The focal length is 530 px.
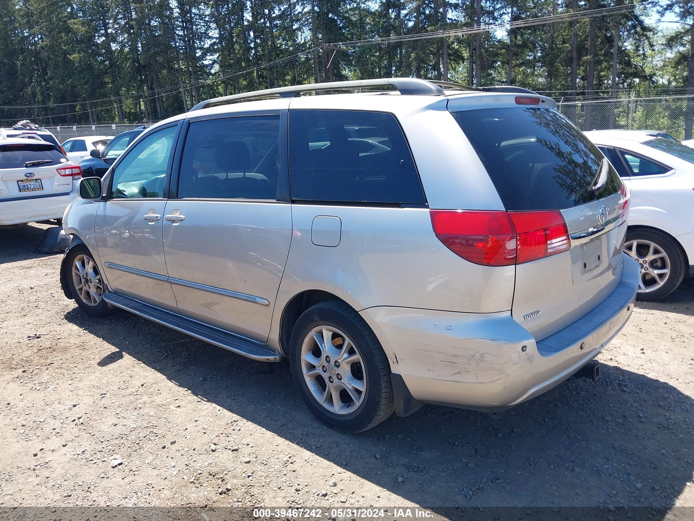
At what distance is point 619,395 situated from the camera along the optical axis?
3.56m

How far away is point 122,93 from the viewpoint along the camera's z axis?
62031 millimetres

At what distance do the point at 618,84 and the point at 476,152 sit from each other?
45982mm

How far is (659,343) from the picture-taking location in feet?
14.3

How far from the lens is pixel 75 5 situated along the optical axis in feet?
212

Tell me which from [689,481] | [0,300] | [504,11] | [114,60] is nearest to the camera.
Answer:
[689,481]

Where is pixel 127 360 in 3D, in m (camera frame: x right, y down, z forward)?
(-1.82, 0.83, 4.42)

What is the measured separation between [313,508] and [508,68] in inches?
1884

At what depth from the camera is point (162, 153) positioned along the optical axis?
451 cm

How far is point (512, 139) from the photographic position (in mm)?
2838

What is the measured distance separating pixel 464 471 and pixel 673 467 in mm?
1097

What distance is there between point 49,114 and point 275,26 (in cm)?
3930

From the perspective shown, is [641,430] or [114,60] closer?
[641,430]

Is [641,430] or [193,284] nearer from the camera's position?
[641,430]

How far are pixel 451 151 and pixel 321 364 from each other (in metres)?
1.46

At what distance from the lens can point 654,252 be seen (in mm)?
5332

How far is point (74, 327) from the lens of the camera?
529 centimetres

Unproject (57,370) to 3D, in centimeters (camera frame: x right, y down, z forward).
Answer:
(-234, 89, 431)

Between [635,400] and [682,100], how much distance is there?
17430mm

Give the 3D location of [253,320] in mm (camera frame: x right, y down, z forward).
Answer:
(-617, 399, 3535)

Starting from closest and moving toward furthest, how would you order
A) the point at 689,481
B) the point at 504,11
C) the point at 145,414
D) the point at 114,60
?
the point at 689,481 → the point at 145,414 → the point at 504,11 → the point at 114,60

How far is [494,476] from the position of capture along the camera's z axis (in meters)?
2.82

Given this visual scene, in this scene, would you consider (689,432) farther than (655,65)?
No
